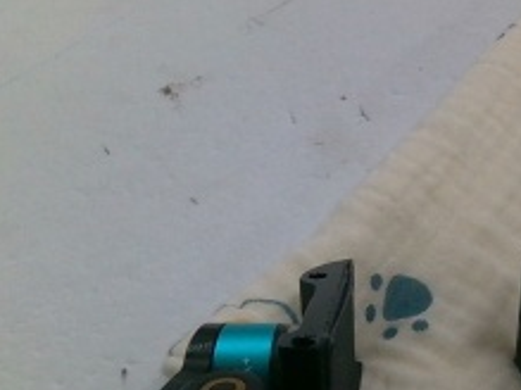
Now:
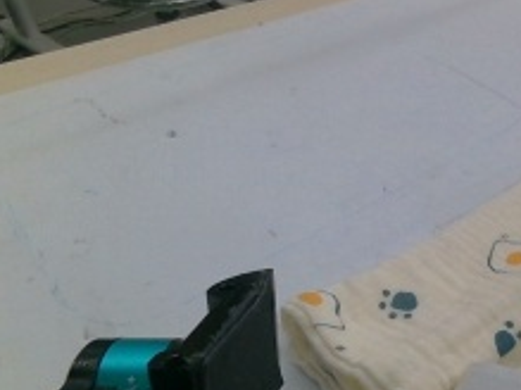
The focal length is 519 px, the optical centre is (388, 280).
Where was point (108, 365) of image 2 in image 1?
on the gripper
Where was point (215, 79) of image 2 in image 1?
out of view
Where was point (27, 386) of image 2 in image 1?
out of view
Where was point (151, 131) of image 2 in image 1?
out of view
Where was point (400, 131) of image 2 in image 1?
out of view
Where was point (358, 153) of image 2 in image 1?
out of view
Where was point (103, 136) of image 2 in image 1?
out of view
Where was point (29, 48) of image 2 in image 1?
out of view
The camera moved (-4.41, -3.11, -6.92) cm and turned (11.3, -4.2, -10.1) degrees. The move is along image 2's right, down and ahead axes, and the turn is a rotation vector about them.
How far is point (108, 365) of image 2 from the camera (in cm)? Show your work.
Match in image 1: it moves with the camera, so can't triangulate
Depth by eye ≈ 7.8 cm
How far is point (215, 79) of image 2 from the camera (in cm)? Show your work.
Match in image 1: out of view, so can't triangulate
Depth by eye ≈ 33.5 cm
